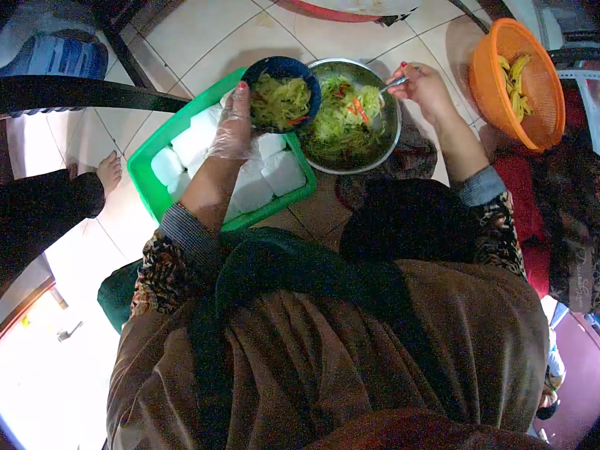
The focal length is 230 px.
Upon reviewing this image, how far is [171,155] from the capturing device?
50.4cm

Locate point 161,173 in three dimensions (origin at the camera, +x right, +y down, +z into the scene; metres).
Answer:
(-0.366, -0.134, 0.522)

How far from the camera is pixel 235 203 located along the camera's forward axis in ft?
1.659

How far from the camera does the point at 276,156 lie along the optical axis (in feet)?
1.532

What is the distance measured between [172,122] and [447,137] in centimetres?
52.8

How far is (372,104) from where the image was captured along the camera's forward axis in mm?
341

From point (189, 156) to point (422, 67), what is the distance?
53.3 centimetres

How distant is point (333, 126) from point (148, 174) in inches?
18.81

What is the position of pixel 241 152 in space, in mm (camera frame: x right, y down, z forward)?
(-83, -103, 311)

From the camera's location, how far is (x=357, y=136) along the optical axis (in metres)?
0.501

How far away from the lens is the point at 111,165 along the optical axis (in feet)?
1.776

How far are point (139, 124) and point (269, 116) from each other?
19.18 inches

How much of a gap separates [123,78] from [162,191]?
31.3cm

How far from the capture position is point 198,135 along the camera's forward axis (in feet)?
1.571

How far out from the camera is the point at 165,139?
18.29 inches

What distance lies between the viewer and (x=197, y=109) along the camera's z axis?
16.80 inches

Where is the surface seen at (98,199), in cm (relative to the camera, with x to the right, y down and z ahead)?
(-68.2, -8.6, 56.0)
